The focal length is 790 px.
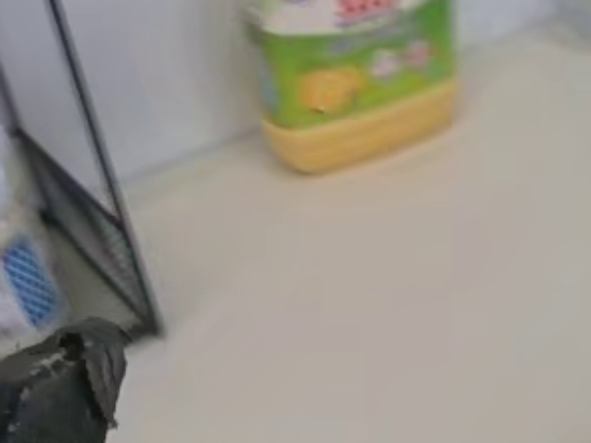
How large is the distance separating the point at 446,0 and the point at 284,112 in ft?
0.432

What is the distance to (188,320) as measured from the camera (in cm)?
43.3

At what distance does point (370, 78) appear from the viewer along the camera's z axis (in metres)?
0.526

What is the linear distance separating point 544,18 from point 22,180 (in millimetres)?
524

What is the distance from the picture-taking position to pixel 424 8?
0.523m

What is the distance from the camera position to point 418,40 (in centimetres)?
53.1

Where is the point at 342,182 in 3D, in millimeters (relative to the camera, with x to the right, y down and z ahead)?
(33, -26, 543)

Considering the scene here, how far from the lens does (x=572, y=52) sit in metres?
0.675

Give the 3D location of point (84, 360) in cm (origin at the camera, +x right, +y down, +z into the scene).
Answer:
(-2.4, 1.6, 9.1)

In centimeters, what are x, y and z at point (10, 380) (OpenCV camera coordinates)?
(-2.8, 1.6, 7.7)

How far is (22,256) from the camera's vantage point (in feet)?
1.316

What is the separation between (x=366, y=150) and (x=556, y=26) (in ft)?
0.962

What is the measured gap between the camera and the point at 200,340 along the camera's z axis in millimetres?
417

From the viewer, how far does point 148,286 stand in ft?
1.355

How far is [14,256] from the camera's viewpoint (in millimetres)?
398
